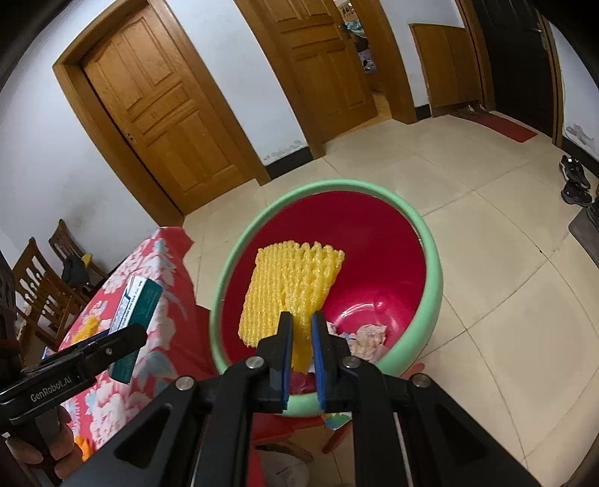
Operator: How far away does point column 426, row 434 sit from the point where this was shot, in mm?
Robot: 43
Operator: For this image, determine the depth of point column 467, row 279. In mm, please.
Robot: 630
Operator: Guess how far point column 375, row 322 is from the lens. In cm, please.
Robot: 39.5
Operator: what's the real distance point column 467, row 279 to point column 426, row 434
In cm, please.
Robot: 79.2
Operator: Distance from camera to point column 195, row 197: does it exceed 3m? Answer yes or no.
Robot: No.
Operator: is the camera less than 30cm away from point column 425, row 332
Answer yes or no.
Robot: Yes.
